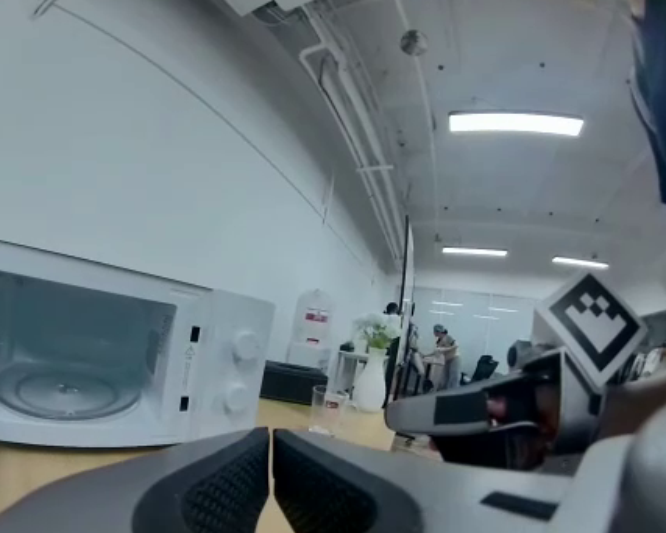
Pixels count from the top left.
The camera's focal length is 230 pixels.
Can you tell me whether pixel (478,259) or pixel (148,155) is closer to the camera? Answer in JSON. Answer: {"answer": "pixel (148,155)"}
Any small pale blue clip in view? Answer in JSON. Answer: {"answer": false}
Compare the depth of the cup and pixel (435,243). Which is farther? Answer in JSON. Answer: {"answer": "pixel (435,243)"}
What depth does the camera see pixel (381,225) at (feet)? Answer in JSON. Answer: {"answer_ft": 13}
